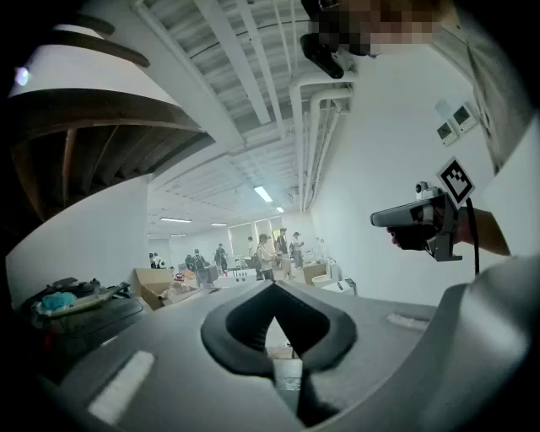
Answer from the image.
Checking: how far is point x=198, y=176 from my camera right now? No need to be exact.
Point x=198, y=176 sits about 215 cm away.
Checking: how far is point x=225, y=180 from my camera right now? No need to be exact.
Point x=225, y=180 sits about 256 cm away.
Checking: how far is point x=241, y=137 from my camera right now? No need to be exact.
Point x=241, y=137 sits about 121 cm away.
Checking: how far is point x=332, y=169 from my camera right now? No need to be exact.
Point x=332, y=169 sits about 193 cm away.
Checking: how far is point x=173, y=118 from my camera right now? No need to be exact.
Point x=173, y=118 sits about 62 cm away.
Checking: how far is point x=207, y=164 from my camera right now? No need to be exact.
Point x=207, y=164 sits about 150 cm away.
